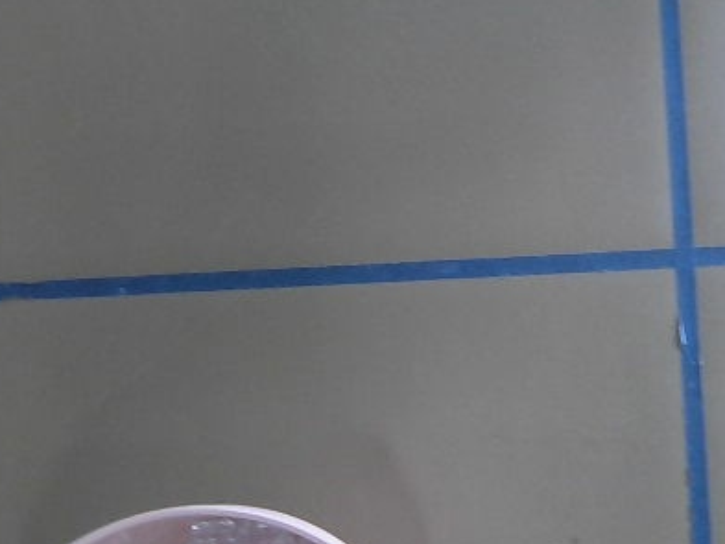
1. Are the camera and the point at (283, 301) less than 20 cm apart?
no
2. What is the distance between the camera and the point at (159, 308)?
~45.0 cm
3. Looking at this photo, what's the depth of the point at (107, 463)?
~44.8 cm
4. Tell me the distance from the camera to the point at (358, 421).
~44.1 cm
